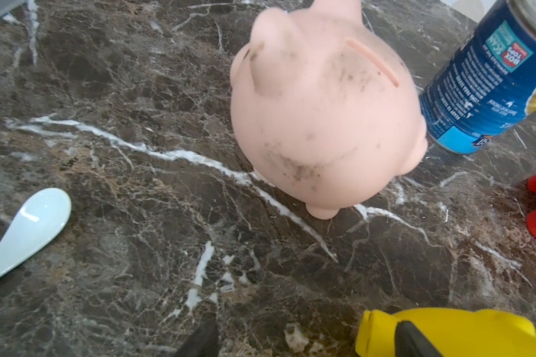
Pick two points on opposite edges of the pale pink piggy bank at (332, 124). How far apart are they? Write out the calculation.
Physical span ≈ 9.9 cm
Edge pixels: (267, 8), (373, 195)
Apparent span = √((373 − 267)² + (195 − 8)²) = 215 px
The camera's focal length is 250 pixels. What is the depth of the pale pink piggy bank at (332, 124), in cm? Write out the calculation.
Distance = focal length × physical span ÷ apparent span = 250 × 9.9 ÷ 215 = 11.5 cm
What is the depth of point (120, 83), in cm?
19.7
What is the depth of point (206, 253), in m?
0.166
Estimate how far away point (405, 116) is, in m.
0.126
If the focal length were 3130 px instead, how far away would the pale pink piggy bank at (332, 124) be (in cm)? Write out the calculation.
Distance = focal length × physical span ÷ apparent span = 3130 × 9.9 ÷ 215 = 144.1 cm
